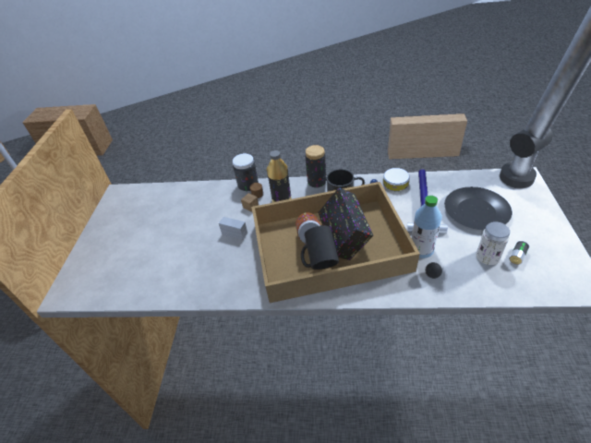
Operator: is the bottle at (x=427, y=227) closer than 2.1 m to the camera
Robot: yep
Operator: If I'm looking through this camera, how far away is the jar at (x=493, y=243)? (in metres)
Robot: approx. 1.018 m
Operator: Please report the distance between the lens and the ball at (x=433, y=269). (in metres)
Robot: approx. 1.039 m
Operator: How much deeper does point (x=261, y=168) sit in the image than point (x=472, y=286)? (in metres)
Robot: approx. 1.909 m
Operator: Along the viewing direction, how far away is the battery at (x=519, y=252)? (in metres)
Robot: approx. 1.061 m
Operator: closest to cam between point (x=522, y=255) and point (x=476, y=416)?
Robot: point (x=522, y=255)
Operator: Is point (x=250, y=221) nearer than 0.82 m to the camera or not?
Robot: nope
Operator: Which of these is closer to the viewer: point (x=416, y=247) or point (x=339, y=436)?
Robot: point (x=416, y=247)
